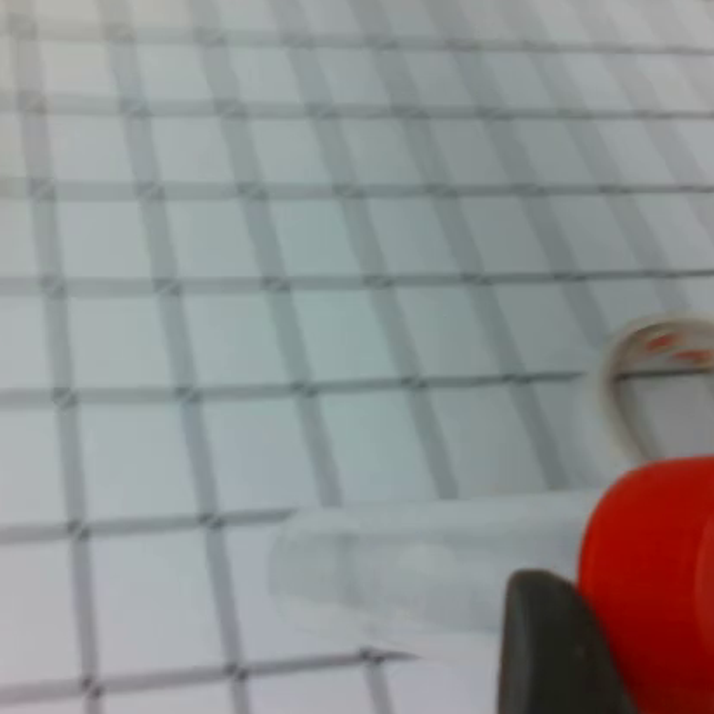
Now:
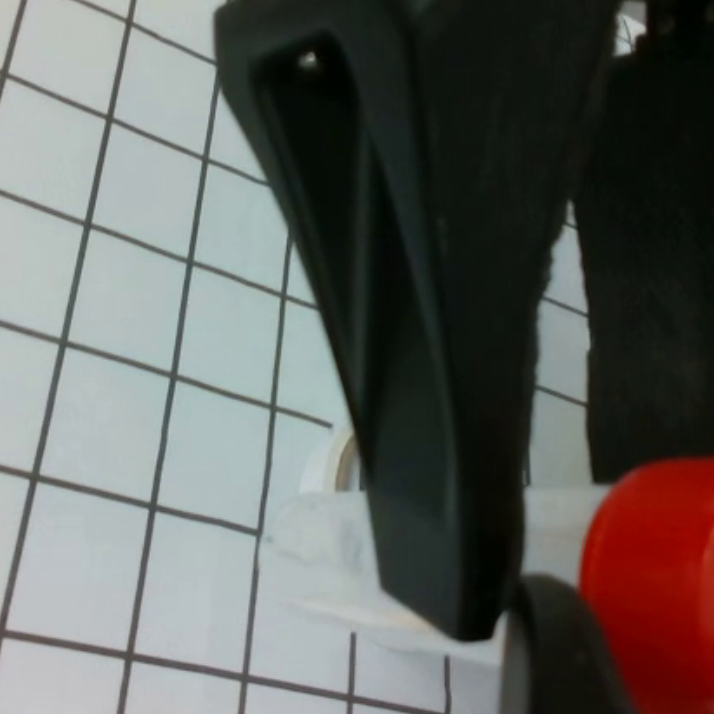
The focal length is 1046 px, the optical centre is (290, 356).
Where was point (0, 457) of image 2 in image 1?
[277, 497]
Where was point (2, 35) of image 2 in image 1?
[124, 138]
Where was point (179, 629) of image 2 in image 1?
hidden
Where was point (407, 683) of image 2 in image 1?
out of view
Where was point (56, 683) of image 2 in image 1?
[418, 684]
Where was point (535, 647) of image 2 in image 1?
on the gripper
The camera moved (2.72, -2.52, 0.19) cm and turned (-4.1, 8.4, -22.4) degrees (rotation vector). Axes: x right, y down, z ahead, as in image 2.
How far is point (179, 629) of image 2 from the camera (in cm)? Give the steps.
In image 1: hidden, so can't triangulate
Estimated depth ~ 34.5 cm
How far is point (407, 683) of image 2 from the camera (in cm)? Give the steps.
In image 1: out of view, so can't triangulate
Estimated depth ~ 38.0 cm
